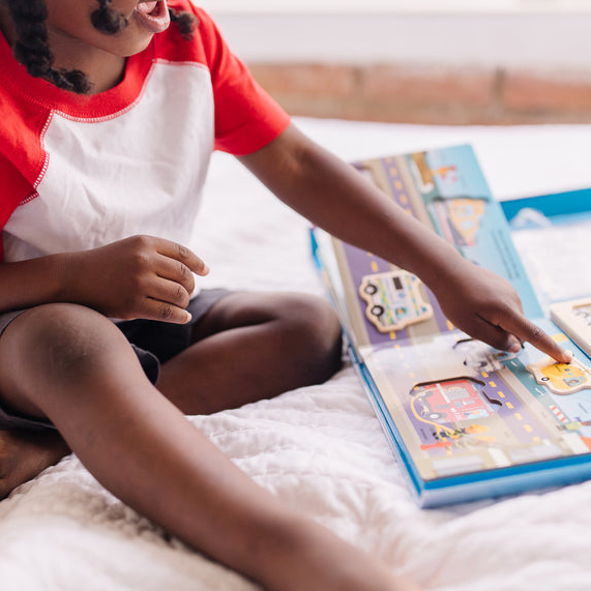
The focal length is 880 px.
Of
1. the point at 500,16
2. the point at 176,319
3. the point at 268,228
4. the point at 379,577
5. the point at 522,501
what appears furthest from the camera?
the point at 500,16

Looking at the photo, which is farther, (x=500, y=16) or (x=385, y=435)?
(x=500, y=16)

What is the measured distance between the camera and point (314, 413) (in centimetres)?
71

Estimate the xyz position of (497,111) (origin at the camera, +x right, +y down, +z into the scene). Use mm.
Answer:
(387, -353, 1674)

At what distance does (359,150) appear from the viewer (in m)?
1.26

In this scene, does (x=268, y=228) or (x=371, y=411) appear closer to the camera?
(x=371, y=411)

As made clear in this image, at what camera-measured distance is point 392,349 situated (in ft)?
2.52

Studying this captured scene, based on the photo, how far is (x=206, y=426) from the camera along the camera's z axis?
0.68 meters

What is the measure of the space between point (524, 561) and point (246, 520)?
0.53ft

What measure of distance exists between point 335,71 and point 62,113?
110 centimetres

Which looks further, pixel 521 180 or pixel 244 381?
pixel 521 180

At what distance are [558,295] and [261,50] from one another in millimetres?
1063

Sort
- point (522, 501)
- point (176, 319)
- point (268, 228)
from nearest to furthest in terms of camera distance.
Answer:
point (522, 501)
point (176, 319)
point (268, 228)

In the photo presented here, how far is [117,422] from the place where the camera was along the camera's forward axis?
55cm

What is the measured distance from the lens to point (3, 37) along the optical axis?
673mm

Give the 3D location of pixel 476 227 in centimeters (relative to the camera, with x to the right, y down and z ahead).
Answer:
(18, -7, 87)

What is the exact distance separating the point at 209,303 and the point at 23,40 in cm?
32

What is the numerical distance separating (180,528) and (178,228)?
1.18 ft

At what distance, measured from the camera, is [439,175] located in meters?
0.92

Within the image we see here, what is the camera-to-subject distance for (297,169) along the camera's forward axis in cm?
84

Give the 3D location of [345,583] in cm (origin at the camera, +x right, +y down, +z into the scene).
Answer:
(3, 15, 46)

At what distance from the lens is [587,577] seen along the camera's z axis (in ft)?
1.59

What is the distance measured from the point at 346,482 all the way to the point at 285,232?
0.56 metres
